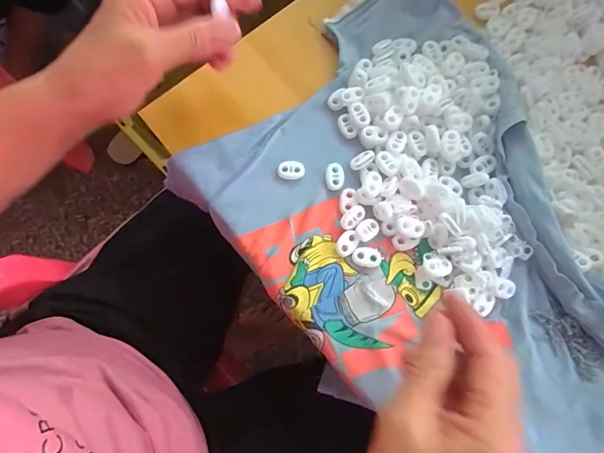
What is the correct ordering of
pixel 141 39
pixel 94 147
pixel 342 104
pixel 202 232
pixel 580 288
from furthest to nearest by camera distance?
1. pixel 94 147
2. pixel 202 232
3. pixel 342 104
4. pixel 580 288
5. pixel 141 39

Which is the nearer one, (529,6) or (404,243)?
(404,243)

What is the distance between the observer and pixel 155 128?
373 mm

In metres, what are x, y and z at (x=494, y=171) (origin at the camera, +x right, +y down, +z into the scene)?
(0.156, -0.045, 0.318)

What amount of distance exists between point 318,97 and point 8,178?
248mm

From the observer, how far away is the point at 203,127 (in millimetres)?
390

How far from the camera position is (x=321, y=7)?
14.33 inches

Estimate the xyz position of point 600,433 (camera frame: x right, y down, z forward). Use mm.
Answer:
(213, 147, 279)

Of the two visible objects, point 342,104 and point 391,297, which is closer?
point 391,297

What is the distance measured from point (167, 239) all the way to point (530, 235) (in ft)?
1.18

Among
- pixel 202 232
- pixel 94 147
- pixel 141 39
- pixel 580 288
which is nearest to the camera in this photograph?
pixel 141 39

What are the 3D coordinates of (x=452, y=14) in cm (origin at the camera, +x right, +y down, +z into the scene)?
(13.6, -19.1, 35.4)

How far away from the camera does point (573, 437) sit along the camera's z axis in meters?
0.28

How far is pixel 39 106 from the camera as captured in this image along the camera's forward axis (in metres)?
0.27

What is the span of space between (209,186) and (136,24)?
0.13 m

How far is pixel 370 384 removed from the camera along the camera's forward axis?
29.0 centimetres

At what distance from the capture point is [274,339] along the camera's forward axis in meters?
0.77

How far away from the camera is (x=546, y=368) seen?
11.47 inches

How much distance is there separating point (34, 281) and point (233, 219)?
0.779 ft

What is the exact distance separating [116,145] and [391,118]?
2.429 ft

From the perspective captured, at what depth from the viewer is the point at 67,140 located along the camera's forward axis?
11.23 inches

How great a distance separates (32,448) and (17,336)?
206mm

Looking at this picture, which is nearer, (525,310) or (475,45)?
(525,310)
